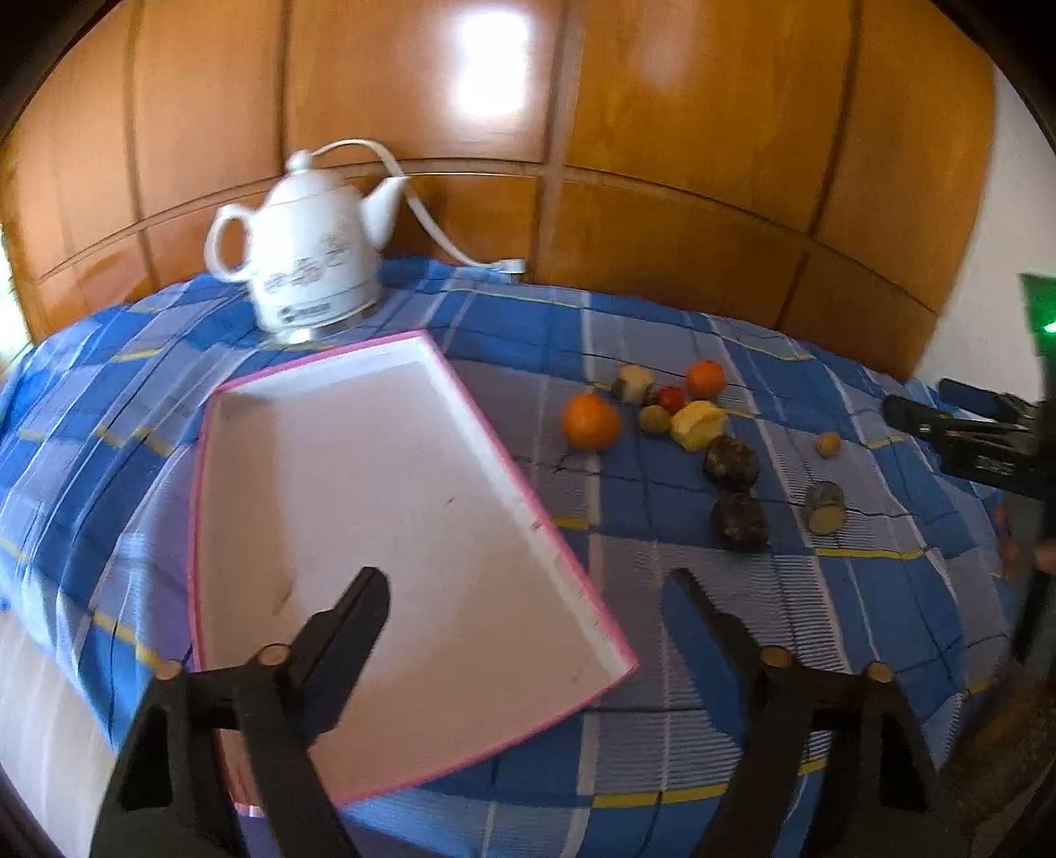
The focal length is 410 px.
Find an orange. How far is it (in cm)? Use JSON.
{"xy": [588, 421], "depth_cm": 26.5}
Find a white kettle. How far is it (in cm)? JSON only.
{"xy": [313, 239], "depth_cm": 29.9}
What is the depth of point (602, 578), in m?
0.214
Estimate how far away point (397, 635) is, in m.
0.176
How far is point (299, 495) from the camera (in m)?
0.226
